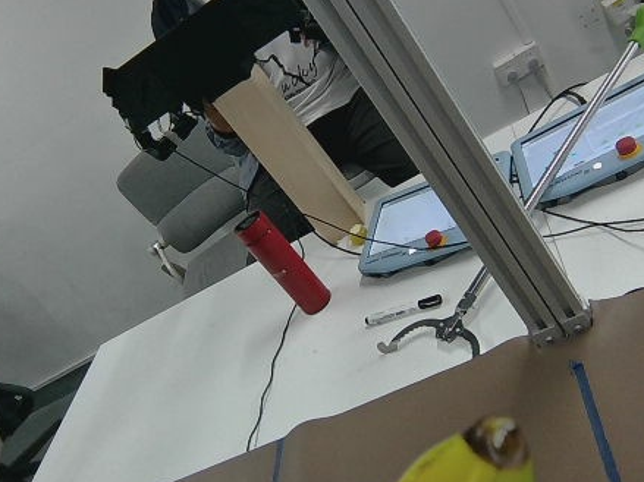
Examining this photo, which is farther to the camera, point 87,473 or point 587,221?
point 87,473

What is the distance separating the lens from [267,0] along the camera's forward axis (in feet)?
3.866

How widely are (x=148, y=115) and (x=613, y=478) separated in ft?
3.388

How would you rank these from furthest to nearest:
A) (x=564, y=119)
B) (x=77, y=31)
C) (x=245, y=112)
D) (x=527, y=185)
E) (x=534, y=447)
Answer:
(x=77, y=31) > (x=245, y=112) > (x=564, y=119) > (x=527, y=185) > (x=534, y=447)

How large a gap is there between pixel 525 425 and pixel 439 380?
0.140 metres

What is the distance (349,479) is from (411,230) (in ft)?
1.825

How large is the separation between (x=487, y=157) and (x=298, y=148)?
75.6cm

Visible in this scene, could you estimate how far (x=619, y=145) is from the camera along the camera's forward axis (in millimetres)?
1022

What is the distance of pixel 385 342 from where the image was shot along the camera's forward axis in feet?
3.613

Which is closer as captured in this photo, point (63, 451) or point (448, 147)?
point (448, 147)

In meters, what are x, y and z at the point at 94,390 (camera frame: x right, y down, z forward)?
(-0.538, 0.354, 1.632)

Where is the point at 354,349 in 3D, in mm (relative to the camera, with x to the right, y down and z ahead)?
(54, 180, 1133)

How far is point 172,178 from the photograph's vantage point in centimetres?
264.4

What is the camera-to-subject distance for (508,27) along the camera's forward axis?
2.452m

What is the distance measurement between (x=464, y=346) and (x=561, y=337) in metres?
0.253

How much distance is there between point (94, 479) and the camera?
1326 millimetres

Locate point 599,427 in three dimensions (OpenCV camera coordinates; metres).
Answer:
(0.261, 0.175, 0.641)

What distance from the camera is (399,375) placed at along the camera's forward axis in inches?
40.13

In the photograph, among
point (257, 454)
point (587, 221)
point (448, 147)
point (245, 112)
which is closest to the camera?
point (448, 147)

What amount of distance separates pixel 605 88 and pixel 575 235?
29.5cm

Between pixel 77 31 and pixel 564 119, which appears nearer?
pixel 564 119

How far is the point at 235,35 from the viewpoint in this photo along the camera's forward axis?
121.7cm

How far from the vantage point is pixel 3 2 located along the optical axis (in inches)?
98.29
